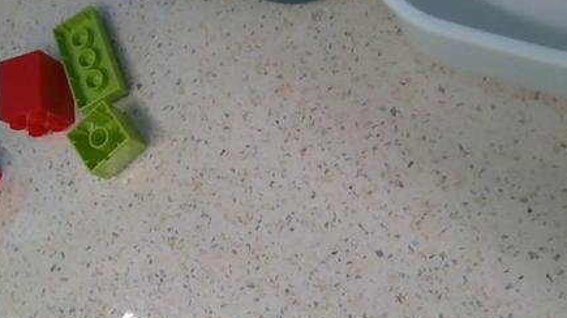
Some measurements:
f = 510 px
1. Of the two upright gridlines in a rule-of-thirds overlay, which one, left or right, is more distant from the green brick located at (104, 138)?
Right.
2. Suppose the lens faces south horizontally: is the green brick located at (104, 138) more to the east or west of the image centre?
East.
